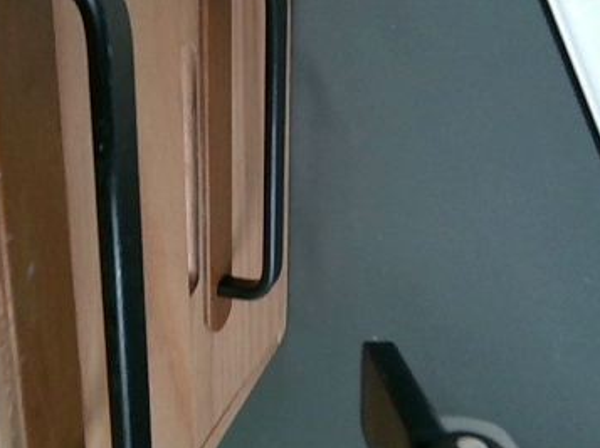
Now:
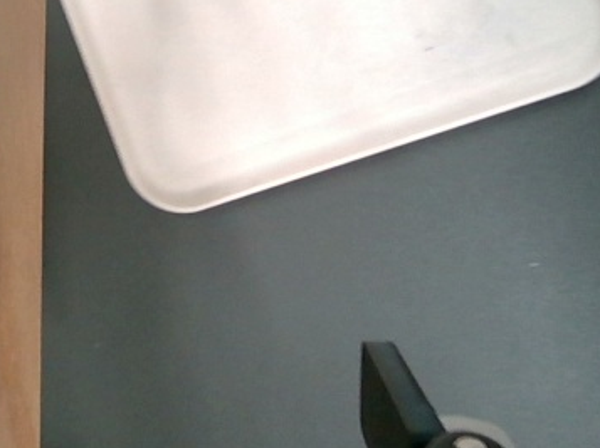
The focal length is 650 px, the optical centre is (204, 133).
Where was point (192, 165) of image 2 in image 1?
out of view
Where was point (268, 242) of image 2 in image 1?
out of view
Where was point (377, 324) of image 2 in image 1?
out of view
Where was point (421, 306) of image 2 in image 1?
out of view
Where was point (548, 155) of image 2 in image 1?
out of view
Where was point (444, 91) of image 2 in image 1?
out of view
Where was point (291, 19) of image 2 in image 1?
out of view
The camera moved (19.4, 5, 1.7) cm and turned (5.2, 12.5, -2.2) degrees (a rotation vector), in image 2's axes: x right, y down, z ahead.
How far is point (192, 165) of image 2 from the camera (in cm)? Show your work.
Same point in image 1: out of view, so can't triangulate
Depth ≈ 37.5 cm
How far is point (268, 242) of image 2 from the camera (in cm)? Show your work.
Same point in image 1: out of view, so can't triangulate
Depth ≈ 37.1 cm
